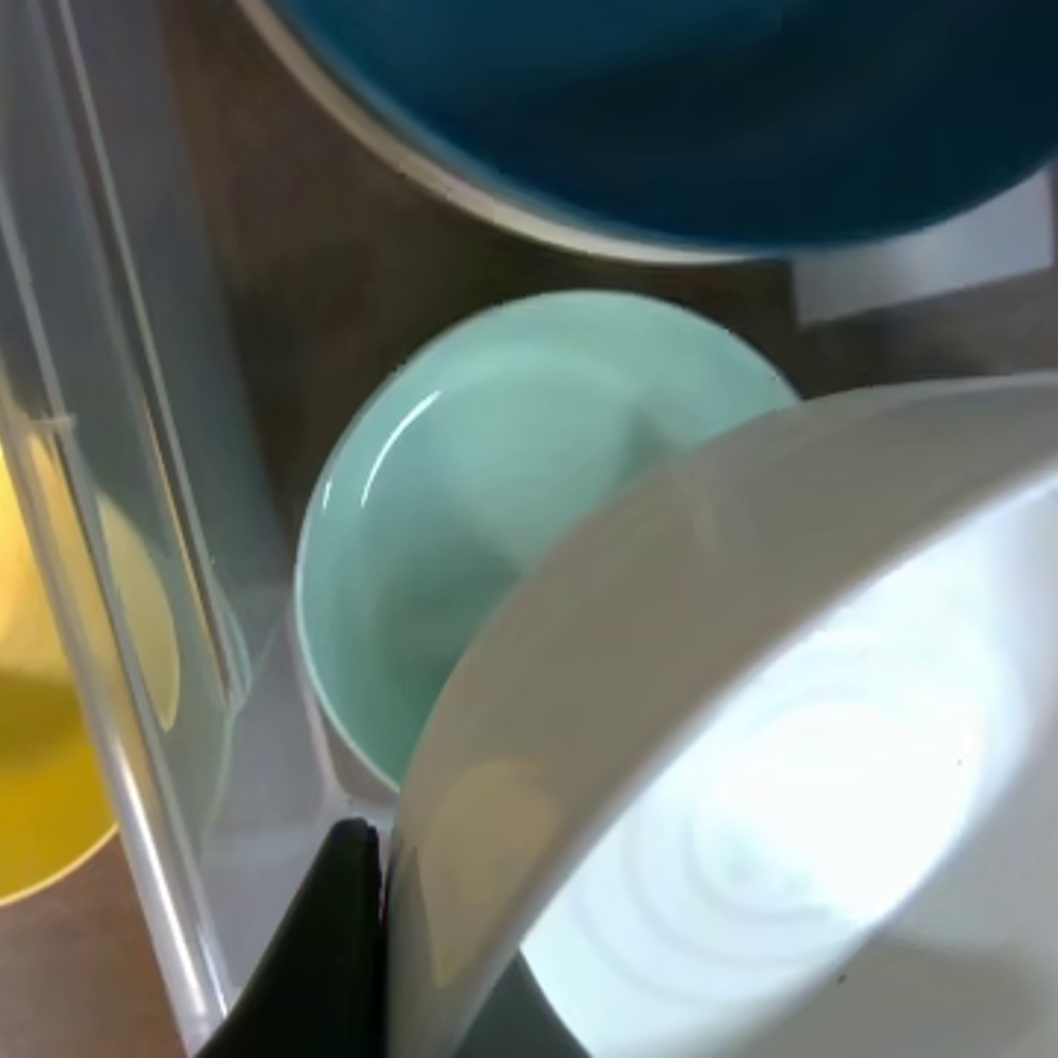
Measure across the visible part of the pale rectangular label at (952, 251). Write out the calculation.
Physical size: about 7.3 cm
Edge pixels: (797, 306), (1053, 217)
Size in the image = sqrt((1053 - 797)^2 + (306 - 217)^2) = 271 px
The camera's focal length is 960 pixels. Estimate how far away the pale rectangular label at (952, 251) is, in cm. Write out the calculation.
Depth = focal length * physical size / size in the image = 960 * 7.3 / 271 = 25.9 cm
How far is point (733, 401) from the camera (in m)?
0.232
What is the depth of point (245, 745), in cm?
26.0
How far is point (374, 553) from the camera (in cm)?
24.0
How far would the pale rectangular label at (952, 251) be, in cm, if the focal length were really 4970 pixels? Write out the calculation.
Depth = focal length * physical size / size in the image = 4970 * 7.3 / 271 = 133.9 cm
